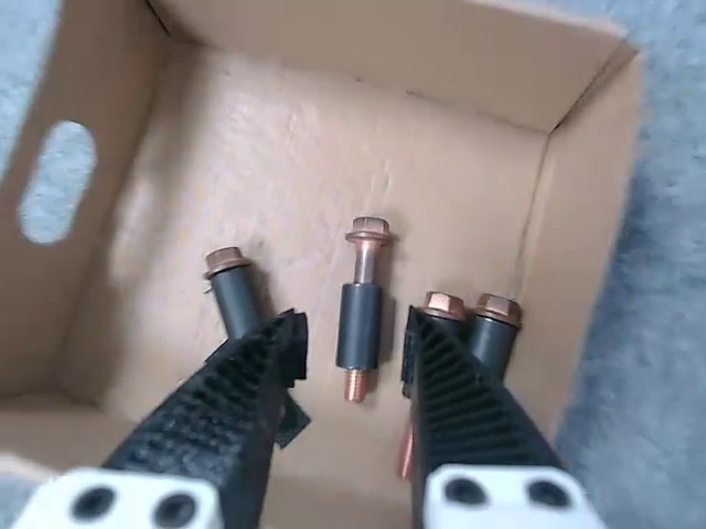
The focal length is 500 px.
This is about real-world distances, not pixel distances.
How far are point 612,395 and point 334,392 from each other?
10.9cm

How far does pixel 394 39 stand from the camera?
7.53 inches

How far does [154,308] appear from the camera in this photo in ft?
0.692

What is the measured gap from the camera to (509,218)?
0.668ft

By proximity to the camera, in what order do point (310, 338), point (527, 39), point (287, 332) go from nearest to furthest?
1. point (287, 332)
2. point (527, 39)
3. point (310, 338)

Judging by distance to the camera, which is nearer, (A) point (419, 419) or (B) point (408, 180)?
(A) point (419, 419)

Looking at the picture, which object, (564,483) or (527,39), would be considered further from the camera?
(527,39)

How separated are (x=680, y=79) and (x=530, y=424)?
191 millimetres

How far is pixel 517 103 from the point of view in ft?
0.666

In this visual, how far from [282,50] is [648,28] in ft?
0.516

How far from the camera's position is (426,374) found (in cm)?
11.1

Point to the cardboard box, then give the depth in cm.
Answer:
(332, 121), 21.5 cm

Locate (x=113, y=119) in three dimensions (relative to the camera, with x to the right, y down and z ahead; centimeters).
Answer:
(-9.7, -5.8, 20.9)

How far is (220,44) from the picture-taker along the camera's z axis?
0.225 m

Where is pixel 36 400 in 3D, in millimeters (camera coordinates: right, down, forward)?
(-124, 57, 202)

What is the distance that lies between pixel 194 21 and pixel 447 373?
0.184 metres

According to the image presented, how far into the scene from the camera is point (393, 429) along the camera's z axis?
0.650 ft

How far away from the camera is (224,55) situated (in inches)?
8.89
